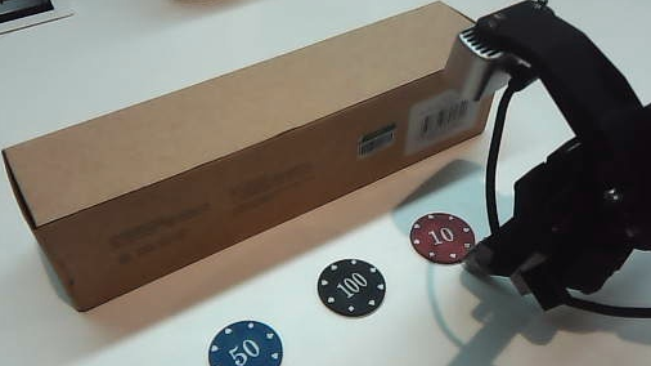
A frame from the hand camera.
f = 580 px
| camera-to-box near 138,192 distance | 282 mm |
| true width of the red chip near 443,237 | 37 mm |
| the red chip near 443,237 camera distance | 350 mm |
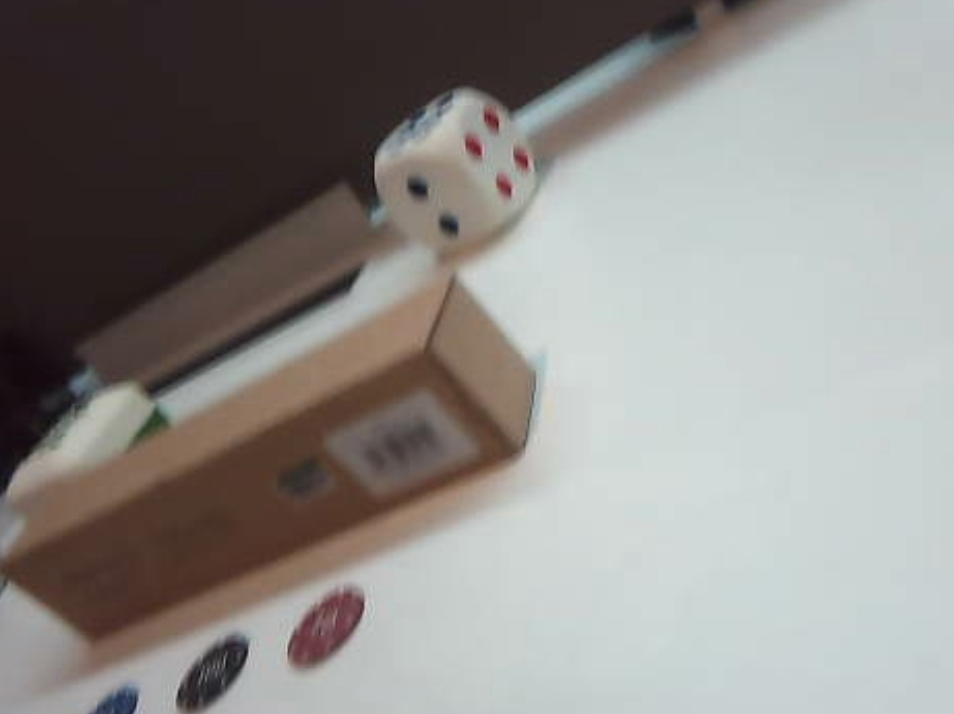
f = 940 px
| camera-to-red chip near 332,621 distance | 389 mm |
| true width of the box near 414,402 | 82 mm |
| the box near 414,402 camera distance | 389 mm |
